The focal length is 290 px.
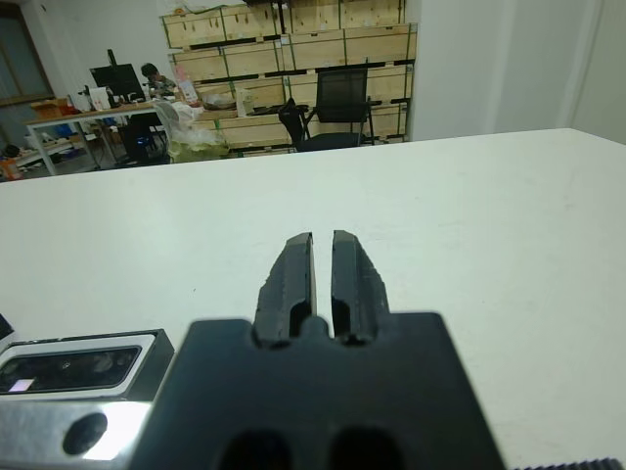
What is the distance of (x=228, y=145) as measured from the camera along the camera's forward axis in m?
2.600

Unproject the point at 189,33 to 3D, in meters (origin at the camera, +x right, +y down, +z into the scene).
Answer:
(-1.153, -1.874, 2.471)

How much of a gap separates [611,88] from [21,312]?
9.694 ft

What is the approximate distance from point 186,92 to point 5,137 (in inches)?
104.56

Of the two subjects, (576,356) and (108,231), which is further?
(108,231)

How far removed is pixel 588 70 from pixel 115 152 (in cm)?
468.0

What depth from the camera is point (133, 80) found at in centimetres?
323.5

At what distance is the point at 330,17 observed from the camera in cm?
230.1

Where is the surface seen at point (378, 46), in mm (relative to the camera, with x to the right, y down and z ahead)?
(439, -1644, 2319)

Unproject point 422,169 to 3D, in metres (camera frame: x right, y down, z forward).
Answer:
(0.158, -0.131, 0.464)

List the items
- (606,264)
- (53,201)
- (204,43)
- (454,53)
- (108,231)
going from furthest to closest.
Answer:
(204,43) > (454,53) > (53,201) > (108,231) > (606,264)

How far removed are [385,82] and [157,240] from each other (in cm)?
260.1

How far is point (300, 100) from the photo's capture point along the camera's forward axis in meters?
2.598

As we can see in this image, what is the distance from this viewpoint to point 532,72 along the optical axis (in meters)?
2.147

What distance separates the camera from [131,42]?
317.4 cm

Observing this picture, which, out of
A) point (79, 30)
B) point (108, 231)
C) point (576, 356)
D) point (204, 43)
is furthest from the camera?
point (79, 30)

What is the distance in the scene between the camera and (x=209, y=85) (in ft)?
8.701

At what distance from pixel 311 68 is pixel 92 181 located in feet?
7.765

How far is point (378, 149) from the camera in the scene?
1.954 ft

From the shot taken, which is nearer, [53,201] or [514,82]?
[53,201]

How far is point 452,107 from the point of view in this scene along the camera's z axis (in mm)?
2353

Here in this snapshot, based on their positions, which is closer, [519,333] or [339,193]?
[519,333]

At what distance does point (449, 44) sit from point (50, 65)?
4484mm
